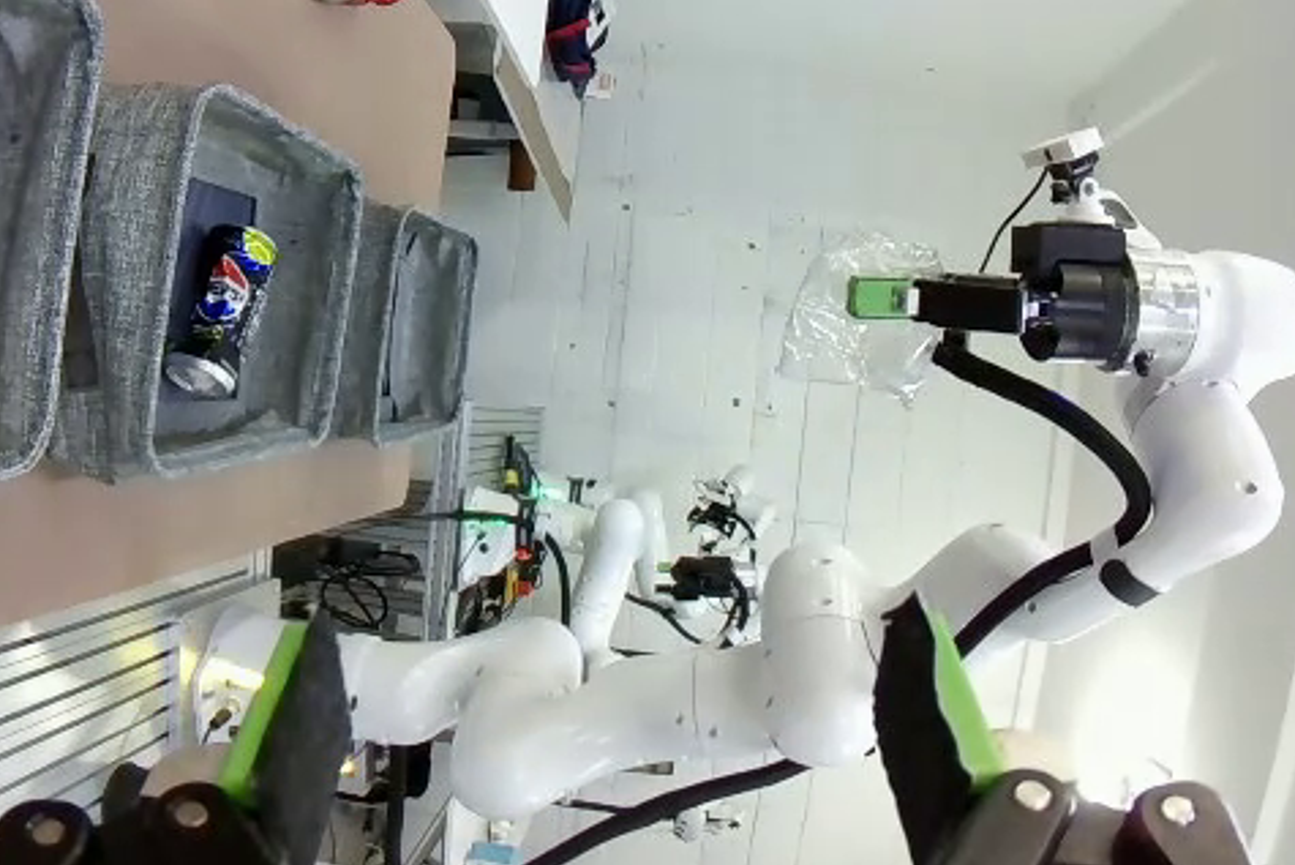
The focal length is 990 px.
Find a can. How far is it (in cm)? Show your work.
Location: (203, 364)
Opposite edges: (194, 393), (248, 227)
Span in pixels = √((248 − 194)² + (393 − 227)²) = 175 px
True span ≈ 12.0 cm
Distance = focal length × true span / span in pixels = 990 × 12.0 / 175 = 67.9 cm
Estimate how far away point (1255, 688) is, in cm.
184.9
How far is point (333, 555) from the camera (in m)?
2.420
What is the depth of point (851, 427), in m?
3.501
